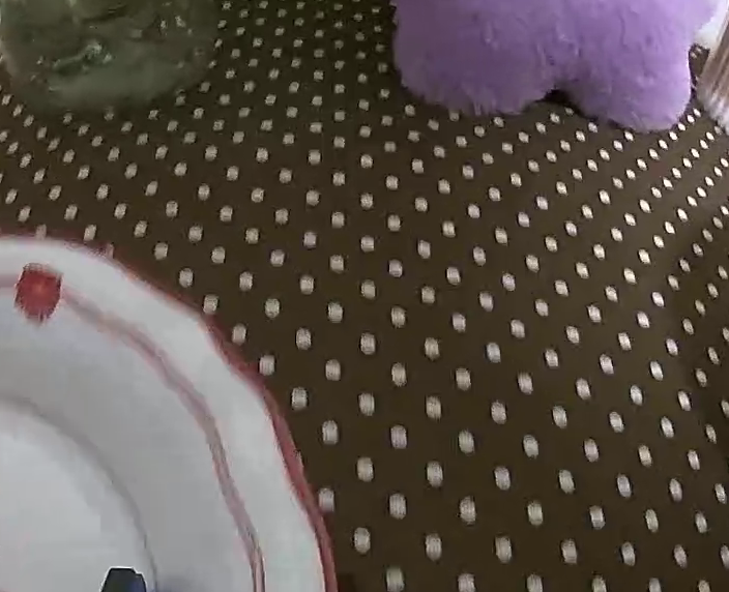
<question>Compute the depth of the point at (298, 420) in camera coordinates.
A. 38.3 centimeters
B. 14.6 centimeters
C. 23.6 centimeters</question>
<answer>B.</answer>
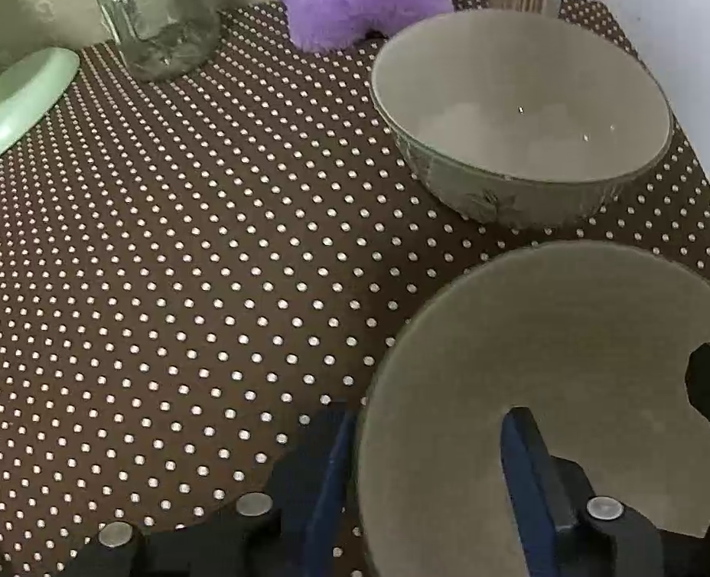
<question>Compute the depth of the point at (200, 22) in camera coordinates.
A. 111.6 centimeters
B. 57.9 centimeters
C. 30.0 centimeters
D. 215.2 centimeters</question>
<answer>C.</answer>
